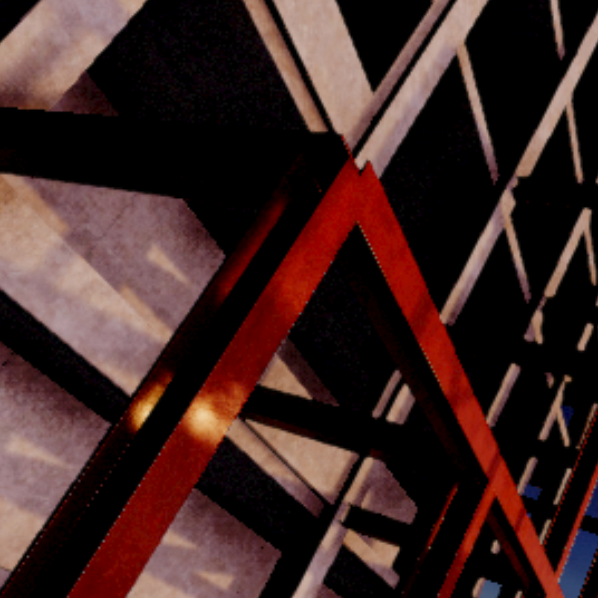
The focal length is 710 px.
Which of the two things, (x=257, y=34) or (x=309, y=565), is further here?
(x=309, y=565)

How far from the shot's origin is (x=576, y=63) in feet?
56.2

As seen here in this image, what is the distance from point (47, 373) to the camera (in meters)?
12.3

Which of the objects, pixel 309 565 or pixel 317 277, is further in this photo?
pixel 309 565

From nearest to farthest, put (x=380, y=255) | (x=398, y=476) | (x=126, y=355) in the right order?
(x=380, y=255)
(x=126, y=355)
(x=398, y=476)

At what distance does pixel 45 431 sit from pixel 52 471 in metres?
0.73

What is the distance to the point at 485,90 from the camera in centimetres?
1899

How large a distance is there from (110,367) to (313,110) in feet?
15.2

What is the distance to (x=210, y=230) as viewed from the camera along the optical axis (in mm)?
14685

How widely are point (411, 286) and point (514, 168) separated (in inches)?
446

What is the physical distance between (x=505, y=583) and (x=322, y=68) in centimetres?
782

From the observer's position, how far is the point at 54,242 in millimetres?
7771

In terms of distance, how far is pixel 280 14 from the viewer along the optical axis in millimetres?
9755

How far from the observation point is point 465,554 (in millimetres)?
6772

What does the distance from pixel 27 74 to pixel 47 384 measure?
6.46 metres

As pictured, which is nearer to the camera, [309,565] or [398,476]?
[309,565]

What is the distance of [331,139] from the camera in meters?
4.63

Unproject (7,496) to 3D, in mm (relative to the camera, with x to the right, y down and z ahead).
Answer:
(-4521, 3257, 12171)

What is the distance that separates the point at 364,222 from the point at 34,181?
863cm

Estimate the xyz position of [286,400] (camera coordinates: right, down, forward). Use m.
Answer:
(-0.11, 1.30, 9.05)

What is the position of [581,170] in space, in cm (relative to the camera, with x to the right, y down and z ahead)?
(809, -361, 2022)

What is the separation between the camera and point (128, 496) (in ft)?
11.4

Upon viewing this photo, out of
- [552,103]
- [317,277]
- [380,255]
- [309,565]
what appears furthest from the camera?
[552,103]
